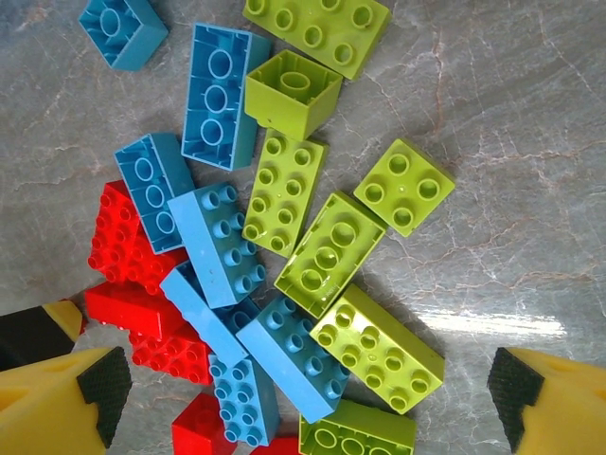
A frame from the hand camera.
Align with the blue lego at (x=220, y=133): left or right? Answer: left
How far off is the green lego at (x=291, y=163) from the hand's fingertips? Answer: 0.114 metres
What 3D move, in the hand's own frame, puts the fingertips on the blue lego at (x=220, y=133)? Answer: 0.046 metres left / 0.031 metres up / 0.126 metres forward
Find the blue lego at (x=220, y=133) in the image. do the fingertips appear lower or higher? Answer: lower
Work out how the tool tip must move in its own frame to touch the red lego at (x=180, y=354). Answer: 0.083 metres left / 0.109 metres down / 0.111 metres forward
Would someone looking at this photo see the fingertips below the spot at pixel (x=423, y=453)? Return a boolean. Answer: false
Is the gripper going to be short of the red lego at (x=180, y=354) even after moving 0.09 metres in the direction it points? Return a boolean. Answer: true
